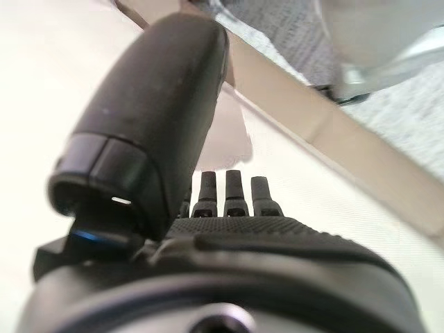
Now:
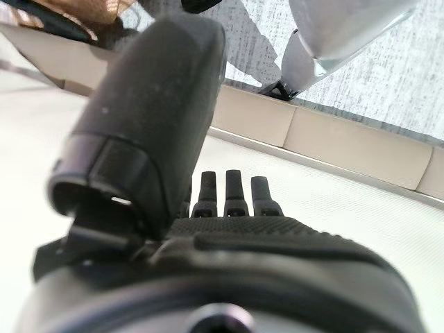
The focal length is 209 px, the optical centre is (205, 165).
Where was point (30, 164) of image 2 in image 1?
[65, 52]
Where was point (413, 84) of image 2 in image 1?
out of view
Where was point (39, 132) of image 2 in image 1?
[83, 29]
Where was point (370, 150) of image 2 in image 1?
[388, 174]
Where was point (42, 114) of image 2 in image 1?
[92, 16]
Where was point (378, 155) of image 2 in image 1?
[395, 182]
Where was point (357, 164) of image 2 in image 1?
[369, 183]
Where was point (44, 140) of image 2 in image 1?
[83, 37]
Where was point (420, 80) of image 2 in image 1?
out of view
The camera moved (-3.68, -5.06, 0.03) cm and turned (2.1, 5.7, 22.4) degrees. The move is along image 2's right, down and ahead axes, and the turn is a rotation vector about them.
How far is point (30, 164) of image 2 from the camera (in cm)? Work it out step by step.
Same point in image 1: (65, 52)
Lens distortion: small
With the camera's turn undone = (65, 52) rotated by (-2.1, -5.7, -22.4) degrees = (1, 122)
Disparity in y = 122 - 164 = -42 px
Pixels from centre = 122 - 165 = -43 px
Depth = (focal length · move down - pixels from centre · move ahead) / disparity = (209 · (-5.06) - (-43) · 0.03) / (-42) = (-1057.54 - (-1.29)) / (-42) = -1056.25 / (-42) = 25.1 cm
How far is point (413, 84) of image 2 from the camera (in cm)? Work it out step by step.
Same point in image 1: out of view, so can't triangulate
Estimated depth ≈ 48.9 cm
